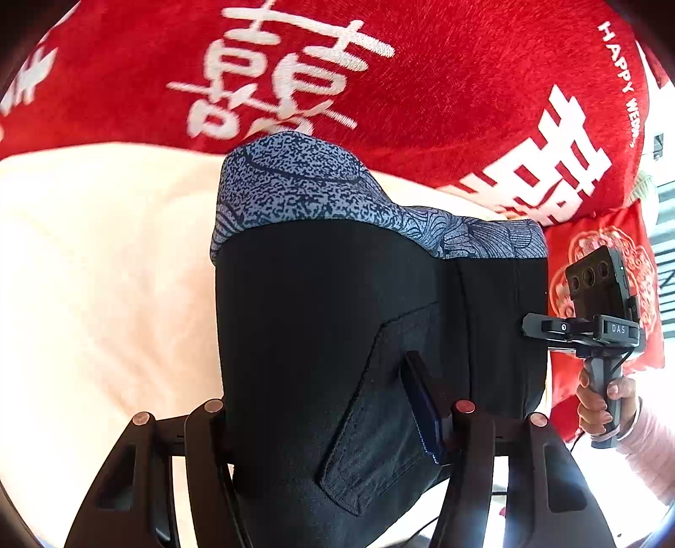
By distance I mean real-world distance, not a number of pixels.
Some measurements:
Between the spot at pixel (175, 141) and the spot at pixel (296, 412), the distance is 26.2 cm.
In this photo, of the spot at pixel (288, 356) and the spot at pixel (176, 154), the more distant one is the spot at pixel (176, 154).
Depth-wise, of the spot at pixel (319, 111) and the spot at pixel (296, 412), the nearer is the spot at pixel (296, 412).
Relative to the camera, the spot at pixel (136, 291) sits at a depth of 17.1 cm.
